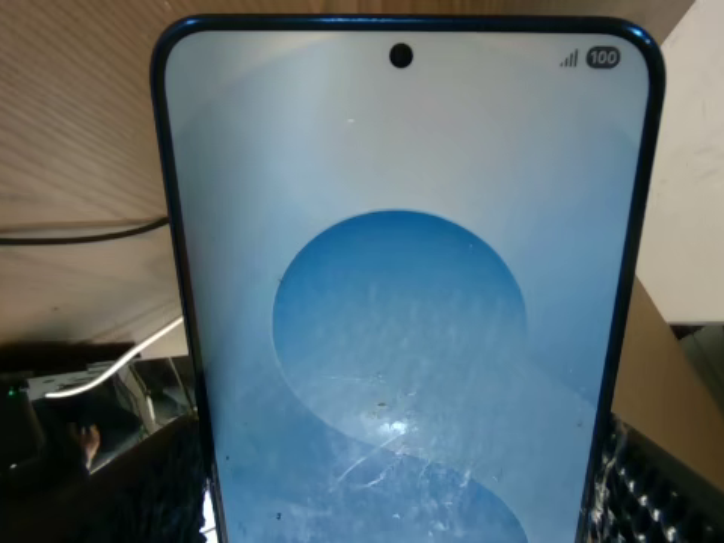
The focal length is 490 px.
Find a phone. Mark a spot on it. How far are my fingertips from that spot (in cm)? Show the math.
Where the fingertips would meet: at (403, 445), depth ≈ 9.5 cm
Phone: at (409, 156), depth ≈ 7.1 cm
Forward = object depth − fingertip depth = 7.1 − 9.5 = -2.4 cm
Right of the fingertips ≈ 0.1 cm
Down from the fingertips ≈ -5.1 cm
Straight-line distance = √(forward² + right² + down²) = √((-2.4)² + 0.1² + (-5.1)²) = 5.6 cm
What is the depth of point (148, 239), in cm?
37.4
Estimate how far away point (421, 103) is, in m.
0.069
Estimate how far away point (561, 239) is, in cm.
7.5
